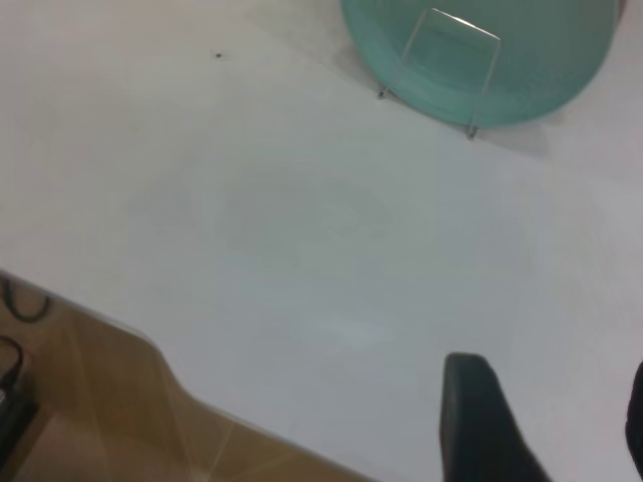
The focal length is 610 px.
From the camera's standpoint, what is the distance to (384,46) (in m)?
0.521

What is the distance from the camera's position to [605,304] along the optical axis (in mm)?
460

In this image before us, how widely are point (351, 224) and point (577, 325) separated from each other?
181 millimetres

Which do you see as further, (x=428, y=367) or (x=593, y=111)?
(x=593, y=111)

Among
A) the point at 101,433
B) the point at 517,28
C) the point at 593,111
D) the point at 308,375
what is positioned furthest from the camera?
the point at 101,433

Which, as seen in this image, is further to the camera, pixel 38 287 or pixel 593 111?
pixel 593 111

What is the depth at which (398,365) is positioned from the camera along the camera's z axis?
0.426 m

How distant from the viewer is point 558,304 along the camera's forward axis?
45.6cm

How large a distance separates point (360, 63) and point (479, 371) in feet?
1.517

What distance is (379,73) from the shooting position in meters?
0.527

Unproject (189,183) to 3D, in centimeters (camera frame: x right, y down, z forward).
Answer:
(-9.8, -4.9, 47.5)

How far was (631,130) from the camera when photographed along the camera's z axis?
53.2cm

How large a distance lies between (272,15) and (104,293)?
29.3 centimetres

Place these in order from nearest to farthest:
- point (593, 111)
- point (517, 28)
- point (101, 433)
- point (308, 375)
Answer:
point (308, 375) < point (517, 28) < point (593, 111) < point (101, 433)

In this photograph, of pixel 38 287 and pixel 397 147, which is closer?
pixel 38 287

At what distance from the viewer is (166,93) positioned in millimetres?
509

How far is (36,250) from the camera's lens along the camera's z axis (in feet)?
1.449

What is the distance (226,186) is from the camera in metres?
0.477

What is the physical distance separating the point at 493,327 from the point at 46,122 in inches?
14.91

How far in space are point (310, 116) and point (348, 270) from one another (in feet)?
0.465

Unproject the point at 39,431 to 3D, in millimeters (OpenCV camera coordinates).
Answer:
(-571, 383, 1275)

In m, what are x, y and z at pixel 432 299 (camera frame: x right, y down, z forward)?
(0.085, 0.039, 0.450)

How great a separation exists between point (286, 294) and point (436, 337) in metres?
0.112
